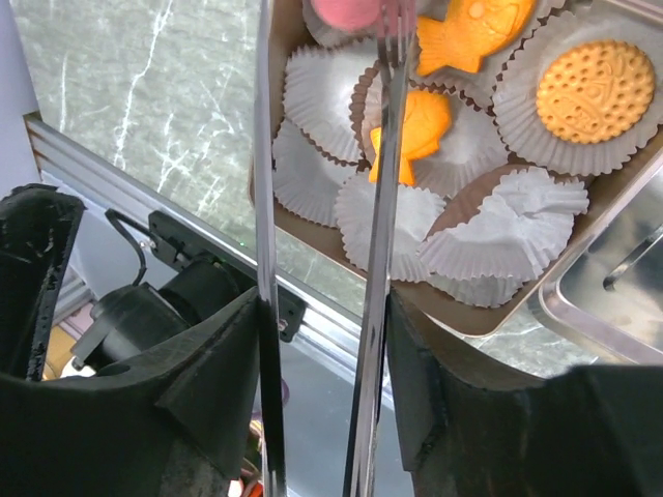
Of the spot at pixel (x=307, y=396) and the spot at pixel (x=643, y=246), which sits deeper in the scene? Reply in plain English. Comparing how far the spot at pixel (x=307, y=396) and the spot at pixel (x=643, y=246) are from the camera, the farther is the spot at pixel (x=307, y=396).
distance from camera to the spot at pixel (x=468, y=29)? Give it in metres. Reply in plain English. Along the camera's viewing axis, the spot at pixel (x=468, y=29) is 0.196 meters out.
distance from the spot at pixel (x=307, y=396) to the spot at pixel (x=643, y=246)? Give it in metres. Reply in plain English. As the crow flies, the spot at pixel (x=307, y=396) to the spot at pixel (x=643, y=246) is 0.393 meters.
Estimate the camera's range to the spot at pixel (x=607, y=282). Give it in metres. Reply in plain English. The spot at pixel (x=607, y=282) is at a depth of 0.251 meters.
Distance of the spot at pixel (x=287, y=273) from the lens? Give it in metres. Reply in plain English. Along the camera's viewing axis, the spot at pixel (x=287, y=273) is 0.397 meters out.
Tell me how far it is between the spot at pixel (x=276, y=384) and the spot at pixel (x=468, y=29). Give it in metres. Reply in plain English. The direct distance between the spot at pixel (x=276, y=384) and the spot at pixel (x=468, y=29) works out to 0.183 meters.
I need the actual distance from the spot at pixel (x=287, y=273) to the spot at pixel (x=338, y=41), not the on-screen one. Give it in metres. Reply in plain English. The real-world distance between the spot at pixel (x=287, y=273) and the spot at pixel (x=338, y=41) is approximately 0.226 meters.
What's the depth of the spot at pixel (x=276, y=384) in this frame? Give it in metres. Reply in plain English. The z-distance from the camera to the spot at pixel (x=276, y=384) is 0.130 meters.
